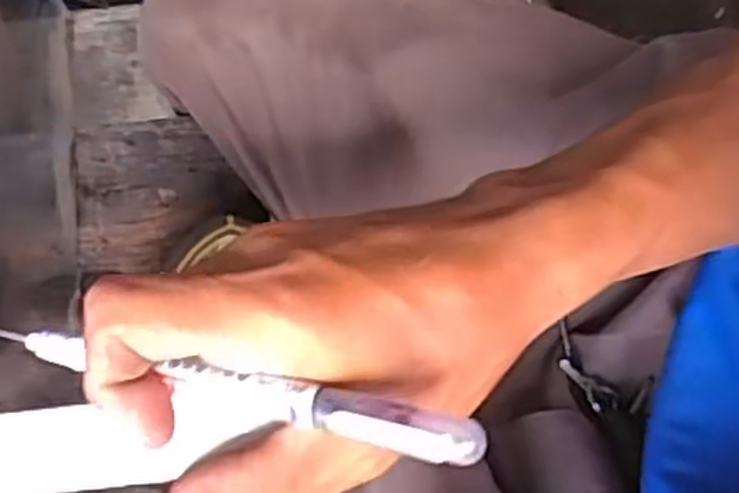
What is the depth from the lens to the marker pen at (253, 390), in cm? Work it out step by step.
Edge pixels: (0, 332), (487, 451)
Physical size across the view ≈ 14.7 cm
Size in the image = √((487 − 0)² + (451 − 332)²) = 501 px
Focal length ≈ 890 px
Depth = focal length × physical size / size in the image = 890 × 14.7 / 501 = 26.1 cm
